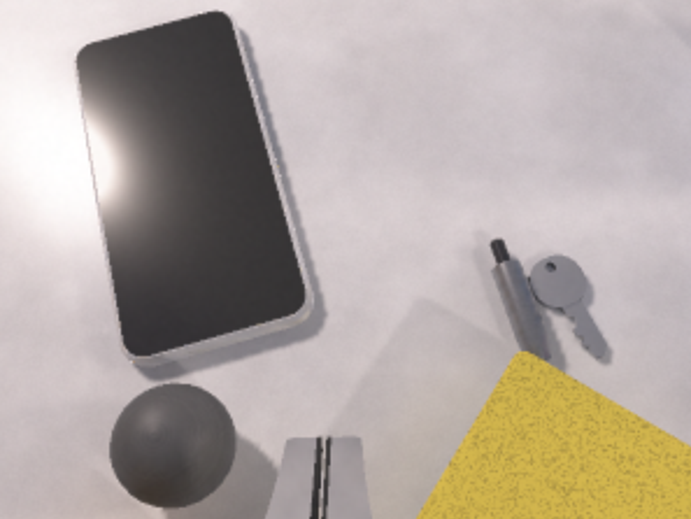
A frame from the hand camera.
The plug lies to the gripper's right.
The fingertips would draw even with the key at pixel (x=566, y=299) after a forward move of 10.5 cm.
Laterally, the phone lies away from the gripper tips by 6.0 cm left.
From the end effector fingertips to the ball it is 7.6 cm.
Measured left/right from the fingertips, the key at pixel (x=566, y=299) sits 8.3 cm right.
